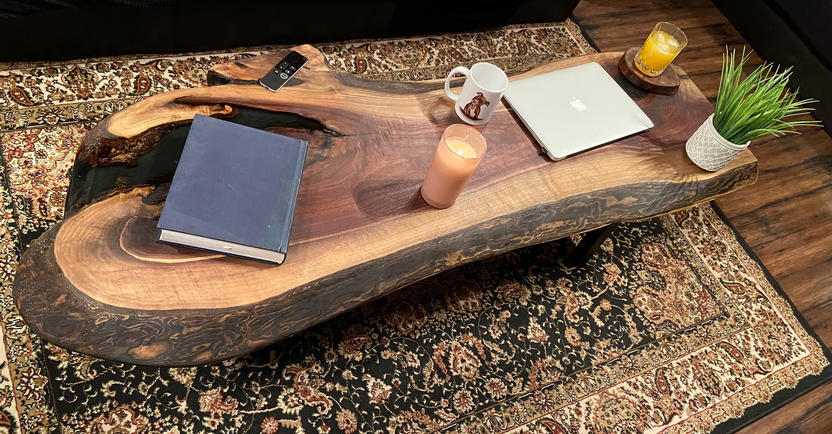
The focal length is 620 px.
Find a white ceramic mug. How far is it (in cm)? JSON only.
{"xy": [477, 91], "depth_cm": 111.0}
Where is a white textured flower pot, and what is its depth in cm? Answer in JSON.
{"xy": [711, 147], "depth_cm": 120.8}
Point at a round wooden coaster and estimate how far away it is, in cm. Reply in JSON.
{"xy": [646, 80], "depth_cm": 133.7}
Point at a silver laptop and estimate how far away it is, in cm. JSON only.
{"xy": [576, 110], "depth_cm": 123.6}
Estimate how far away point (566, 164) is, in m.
1.18
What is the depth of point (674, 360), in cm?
146.8
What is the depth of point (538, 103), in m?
1.22
